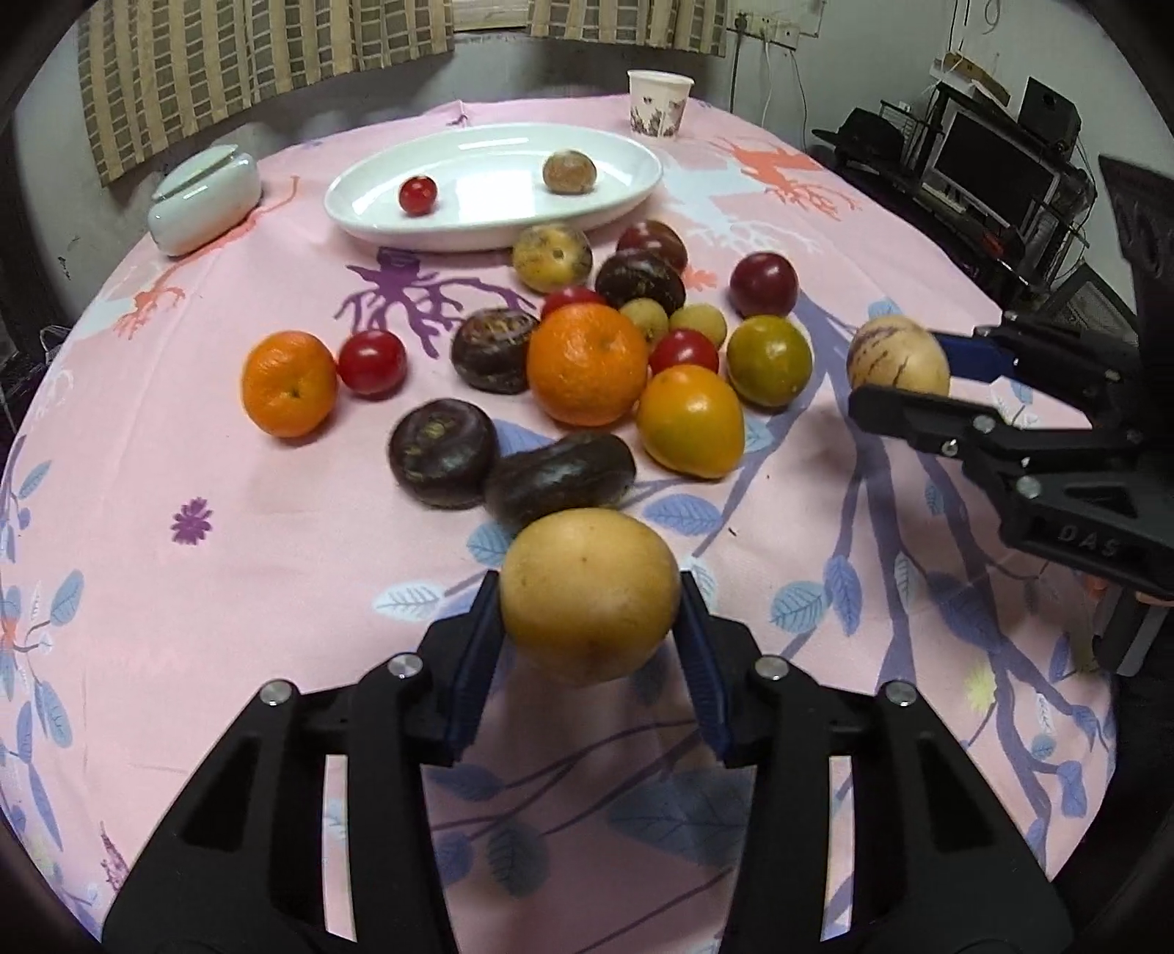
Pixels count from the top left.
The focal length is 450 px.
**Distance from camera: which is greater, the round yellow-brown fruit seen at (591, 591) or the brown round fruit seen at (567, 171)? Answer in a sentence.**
The more distant is the brown round fruit.

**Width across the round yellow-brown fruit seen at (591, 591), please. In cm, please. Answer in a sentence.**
I'd put it at 4.3 cm.

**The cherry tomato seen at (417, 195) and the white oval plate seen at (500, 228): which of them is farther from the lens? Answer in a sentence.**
I'd go with the cherry tomato.

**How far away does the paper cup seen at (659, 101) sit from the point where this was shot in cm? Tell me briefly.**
About 35.8 cm from the camera.

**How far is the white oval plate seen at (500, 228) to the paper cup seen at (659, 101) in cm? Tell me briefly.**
Just about 32.2 cm.

